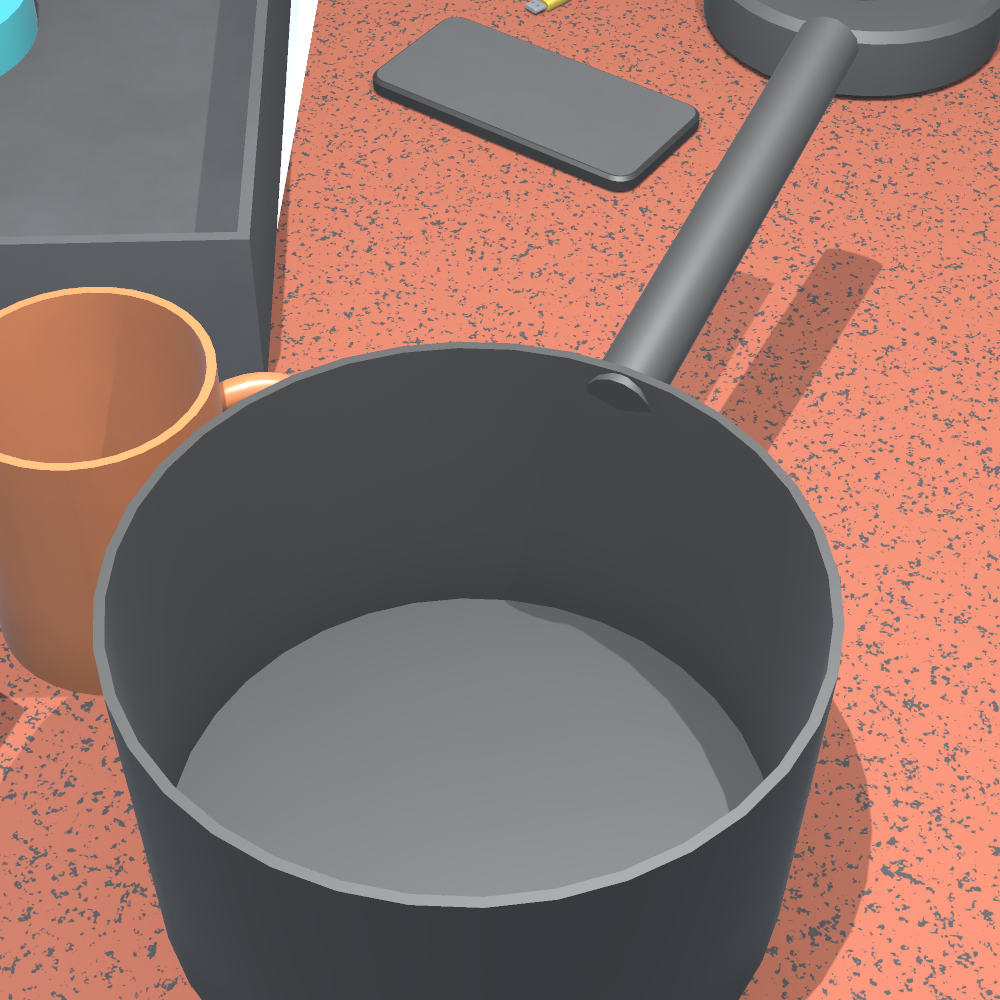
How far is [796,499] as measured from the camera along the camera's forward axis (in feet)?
1.781

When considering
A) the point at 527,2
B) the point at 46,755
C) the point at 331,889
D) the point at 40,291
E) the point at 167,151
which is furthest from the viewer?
the point at 527,2

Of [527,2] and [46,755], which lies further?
[527,2]

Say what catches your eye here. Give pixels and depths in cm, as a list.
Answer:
- phone (538, 103): 86.5 cm

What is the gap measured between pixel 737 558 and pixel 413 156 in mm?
331

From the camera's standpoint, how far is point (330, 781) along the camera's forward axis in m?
0.610

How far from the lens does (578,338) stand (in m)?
0.766

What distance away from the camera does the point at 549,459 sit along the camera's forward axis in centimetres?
61.5

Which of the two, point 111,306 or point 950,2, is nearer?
point 111,306

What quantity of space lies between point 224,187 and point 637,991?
0.446 metres

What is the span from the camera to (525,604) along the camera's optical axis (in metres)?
0.663

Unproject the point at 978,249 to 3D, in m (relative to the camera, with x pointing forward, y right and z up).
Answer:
(0.807, 0.199, 0.104)

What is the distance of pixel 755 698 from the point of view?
23.83 inches

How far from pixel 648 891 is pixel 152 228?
441 millimetres

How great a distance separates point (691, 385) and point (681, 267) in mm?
148

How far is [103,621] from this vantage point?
0.510 metres

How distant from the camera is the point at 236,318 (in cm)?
71.3

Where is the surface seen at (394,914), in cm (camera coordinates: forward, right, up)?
(45.5, -2.5, -9.7)
